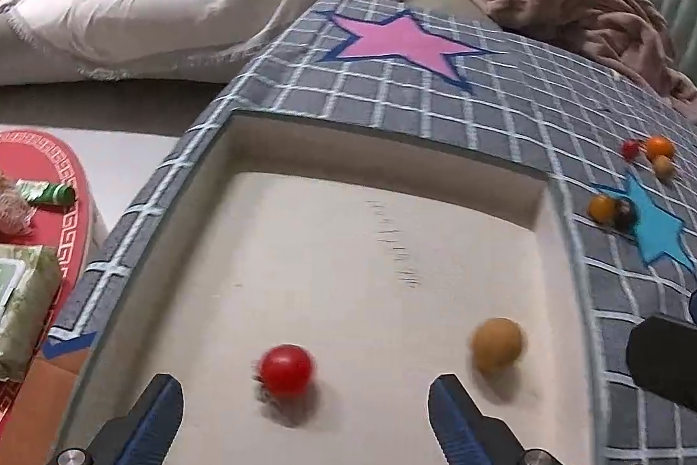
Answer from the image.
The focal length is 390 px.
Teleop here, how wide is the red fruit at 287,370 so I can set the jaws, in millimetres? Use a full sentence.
The real-world width of the red fruit at 287,370 is close to 22 millimetres.

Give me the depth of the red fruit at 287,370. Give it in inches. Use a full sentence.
From where the picture was taken, the red fruit at 287,370 is about 5.9 inches away.

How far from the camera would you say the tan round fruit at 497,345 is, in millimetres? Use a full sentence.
The camera sees the tan round fruit at 497,345 at a depth of 156 millimetres.

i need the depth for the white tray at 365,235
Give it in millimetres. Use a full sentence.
In this image, the depth of the white tray at 365,235 is roughly 215 millimetres.

